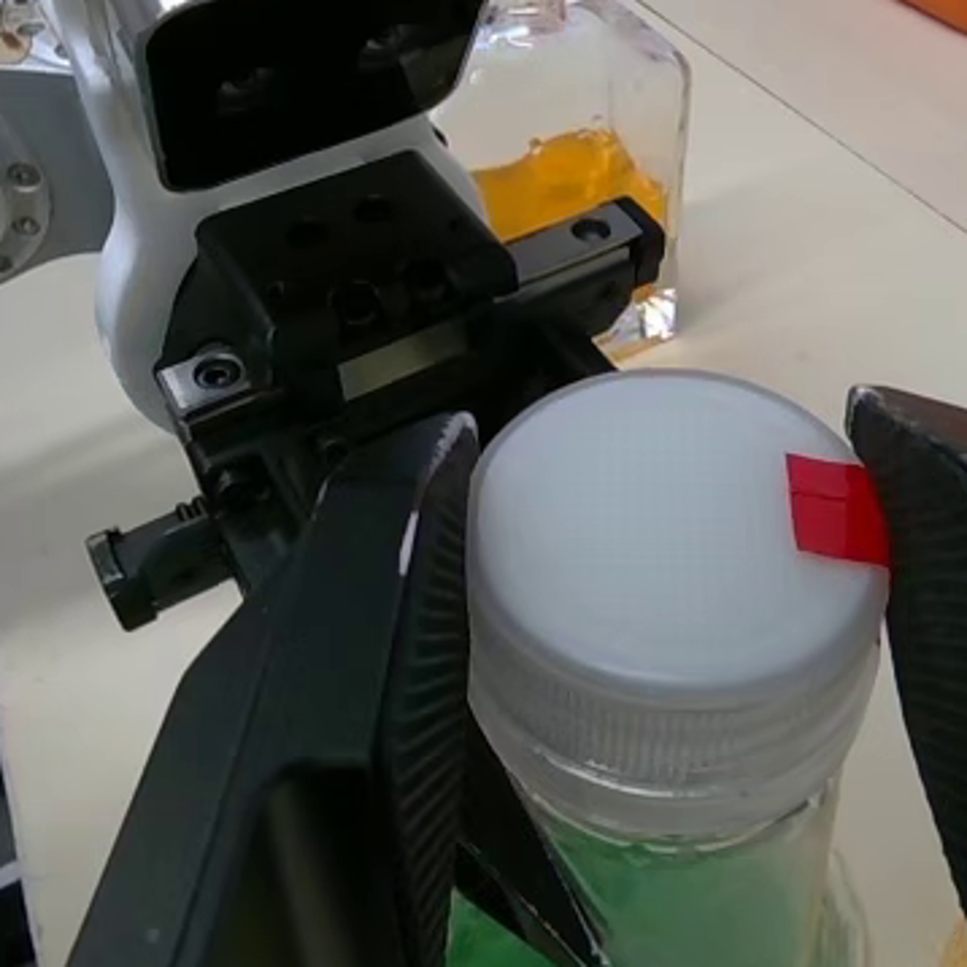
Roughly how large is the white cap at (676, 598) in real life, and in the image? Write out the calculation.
True span: about 4.0 cm
Opposite edges: (676, 374), (676, 835)
Span in pixels = 835 - 374 = 461 px
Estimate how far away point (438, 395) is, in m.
0.146
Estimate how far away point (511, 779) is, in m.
0.105
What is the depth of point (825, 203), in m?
0.458
